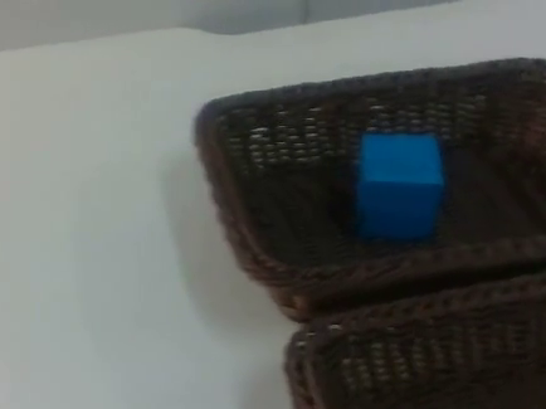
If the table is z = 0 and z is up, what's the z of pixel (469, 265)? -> Its height is 6.4 centimeters.
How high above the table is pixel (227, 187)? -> Its height is 6.9 centimeters.
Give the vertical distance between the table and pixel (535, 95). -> Its height is 5.2 centimeters.
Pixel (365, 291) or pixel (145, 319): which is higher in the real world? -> Pixel (365, 291) is higher.
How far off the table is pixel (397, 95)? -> Its height is 6.0 centimeters.
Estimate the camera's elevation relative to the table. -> The camera is at 39.1 centimeters.
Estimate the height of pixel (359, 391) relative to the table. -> It's 2.0 centimeters up.
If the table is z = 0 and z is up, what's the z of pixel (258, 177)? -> It's 1.7 centimeters up.
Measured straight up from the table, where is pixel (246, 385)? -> Its height is 0.0 centimeters.
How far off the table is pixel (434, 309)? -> Its height is 6.0 centimeters.
